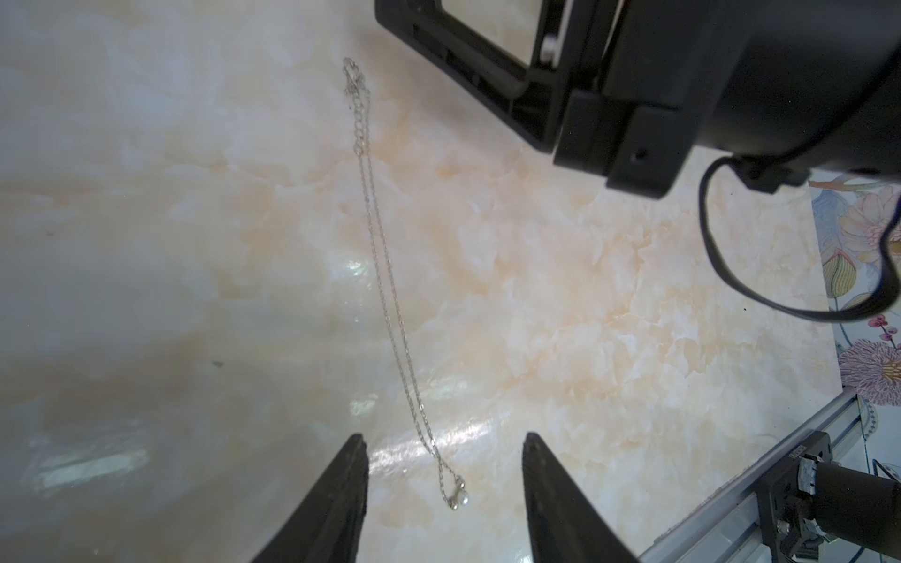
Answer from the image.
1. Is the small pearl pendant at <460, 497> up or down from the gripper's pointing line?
down
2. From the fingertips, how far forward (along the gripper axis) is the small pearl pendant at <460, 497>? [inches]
1.0
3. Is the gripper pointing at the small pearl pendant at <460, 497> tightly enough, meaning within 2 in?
No
